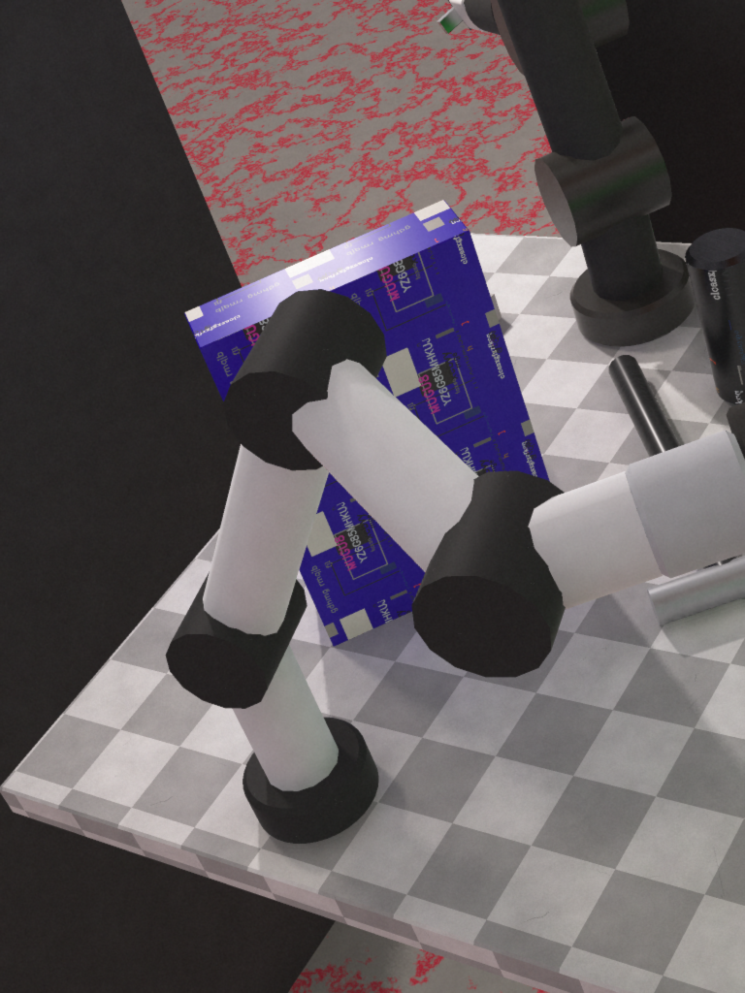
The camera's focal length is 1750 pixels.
Where along the depth axis is the point at (158,514), counting from the camera? Use a full sentence.
=> The z-distance from the camera to the point at (158,514) is 1.894 m.
Is the point at (300,746) less than 0.56 m from the camera? Write 1 for yes and 0 for no.
=> 0
Estimate the distance between the camera and the point at (530,466). Use a full sentence.
=> The range from the camera to the point at (530,466) is 1.251 m.
I need the actual distance from the point at (474,169) to the point at (158,514), not the on-screen one. Use a full sentence.
=> The point at (474,169) and the point at (158,514) are 2.033 m apart.
depth from camera for the point at (315,303)
Use a full sentence.
=> The image puts the point at (315,303) at a depth of 0.915 m.
Looking from the camera, how much further away is the point at (474,169) than the point at (689,514)? Use a full sentence.
=> Relative to the camera, the point at (474,169) is deeper than the point at (689,514) by 2.967 m.
